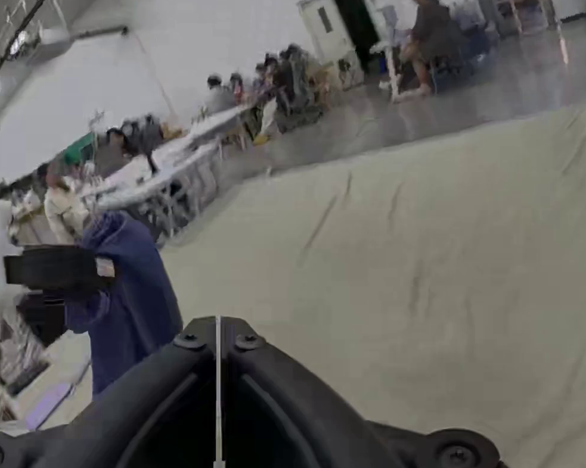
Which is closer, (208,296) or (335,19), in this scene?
(208,296)

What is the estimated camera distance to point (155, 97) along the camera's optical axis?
836.6cm

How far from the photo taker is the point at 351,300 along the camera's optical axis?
729 millimetres

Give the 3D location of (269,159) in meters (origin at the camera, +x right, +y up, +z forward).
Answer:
(-0.271, 0.894, 4.035)

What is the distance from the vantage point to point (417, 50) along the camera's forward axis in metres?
3.482

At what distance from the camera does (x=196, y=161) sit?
1555 millimetres

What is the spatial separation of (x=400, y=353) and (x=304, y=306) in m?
0.261

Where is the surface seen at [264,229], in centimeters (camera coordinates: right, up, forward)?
(-9.6, 1.5, 117.6)

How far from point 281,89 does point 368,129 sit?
1.729m

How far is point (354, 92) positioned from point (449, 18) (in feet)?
9.225

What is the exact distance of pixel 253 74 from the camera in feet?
23.668

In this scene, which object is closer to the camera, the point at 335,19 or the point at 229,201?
the point at 229,201

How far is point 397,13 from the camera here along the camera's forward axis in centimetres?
547.9

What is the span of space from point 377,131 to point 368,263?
9.627 feet

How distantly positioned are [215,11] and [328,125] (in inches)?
185.75

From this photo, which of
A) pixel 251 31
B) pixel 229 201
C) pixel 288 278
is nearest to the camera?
pixel 288 278

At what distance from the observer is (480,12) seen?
5.014 metres

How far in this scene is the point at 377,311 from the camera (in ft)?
2.208

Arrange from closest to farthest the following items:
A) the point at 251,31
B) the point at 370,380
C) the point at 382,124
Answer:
the point at 370,380 < the point at 382,124 < the point at 251,31

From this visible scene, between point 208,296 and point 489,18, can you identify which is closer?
point 208,296

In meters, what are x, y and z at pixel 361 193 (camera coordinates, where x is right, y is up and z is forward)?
(0.235, 0.132, 1.144)

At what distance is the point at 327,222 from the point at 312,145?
303.5 cm

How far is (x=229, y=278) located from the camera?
0.972m
